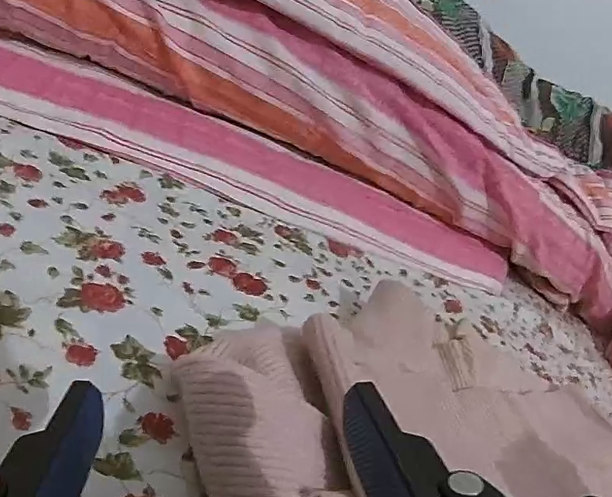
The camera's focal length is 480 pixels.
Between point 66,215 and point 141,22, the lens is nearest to point 66,215.
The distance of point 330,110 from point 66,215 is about 276 millimetres.
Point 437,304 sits 426 millimetres from the camera.
